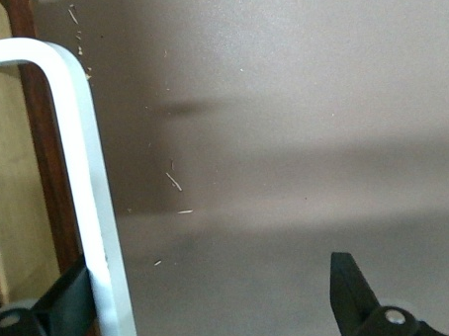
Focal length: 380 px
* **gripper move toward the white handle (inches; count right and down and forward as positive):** [-1.9, -3.2, -1.3]
